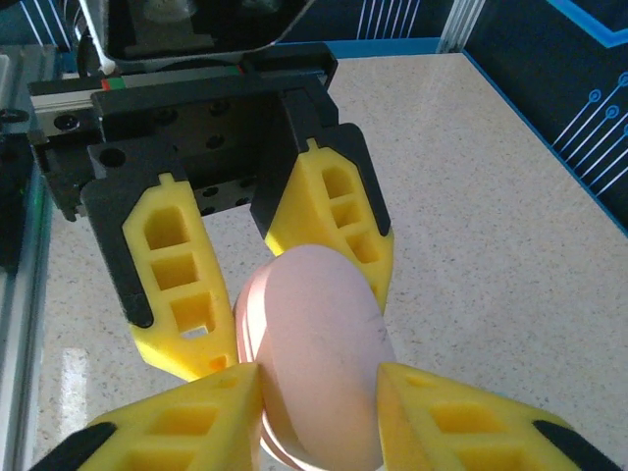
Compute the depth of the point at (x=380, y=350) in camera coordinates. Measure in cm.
9.6 cm.
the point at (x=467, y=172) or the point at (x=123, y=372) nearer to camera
The point at (x=123, y=372).
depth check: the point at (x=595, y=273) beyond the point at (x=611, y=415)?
Yes.
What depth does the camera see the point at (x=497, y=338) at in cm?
40.6 cm.
